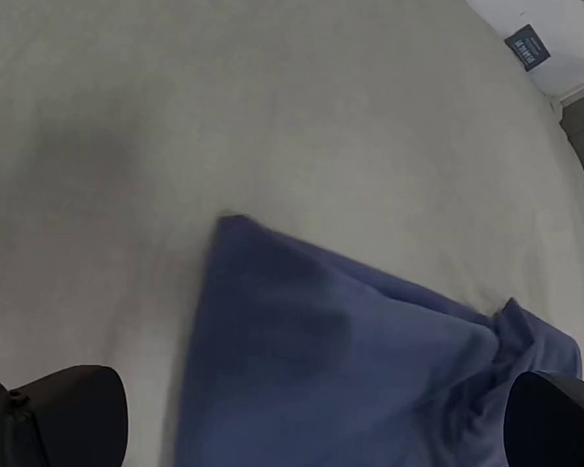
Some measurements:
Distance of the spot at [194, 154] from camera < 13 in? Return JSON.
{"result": true}
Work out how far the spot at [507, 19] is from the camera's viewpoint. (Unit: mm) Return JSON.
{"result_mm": 944}
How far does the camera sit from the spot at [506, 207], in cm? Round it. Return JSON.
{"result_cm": 43}
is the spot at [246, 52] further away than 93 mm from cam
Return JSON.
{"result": true}
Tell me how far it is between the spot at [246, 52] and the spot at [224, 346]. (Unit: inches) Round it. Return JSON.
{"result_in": 7}
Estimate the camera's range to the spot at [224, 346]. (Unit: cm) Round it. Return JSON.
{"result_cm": 16}
